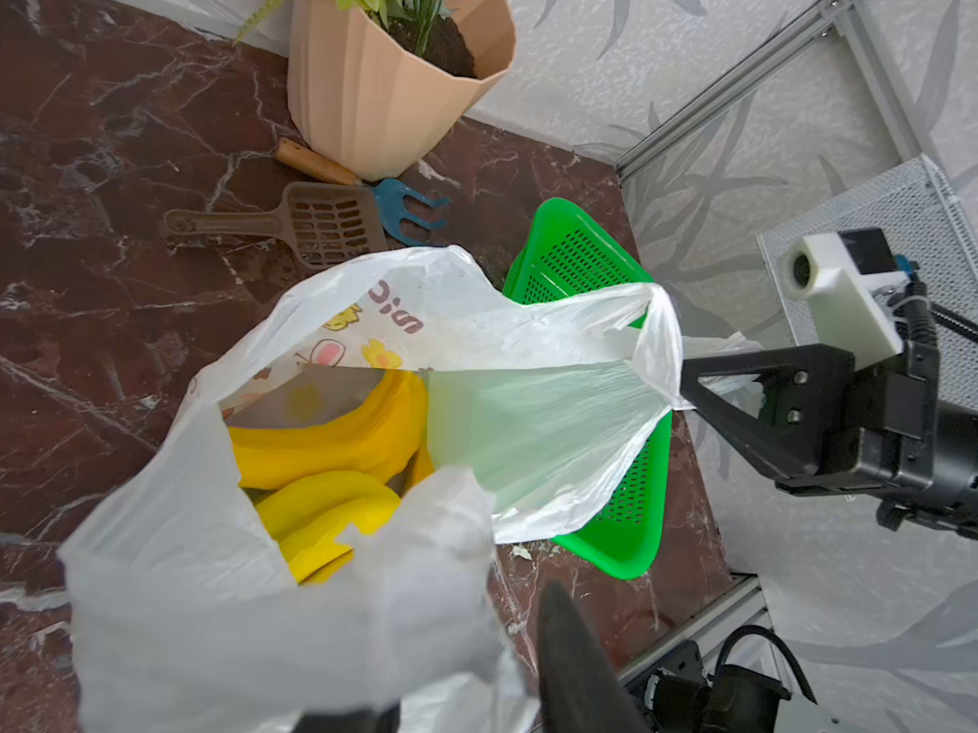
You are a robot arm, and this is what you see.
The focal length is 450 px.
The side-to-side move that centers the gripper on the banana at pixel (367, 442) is 9 centimetres to the left.
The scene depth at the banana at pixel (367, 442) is 38 centimetres.
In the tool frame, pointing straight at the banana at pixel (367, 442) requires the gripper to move down.
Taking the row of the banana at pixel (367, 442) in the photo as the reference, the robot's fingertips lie below it.
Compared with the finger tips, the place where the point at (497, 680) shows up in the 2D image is lower.
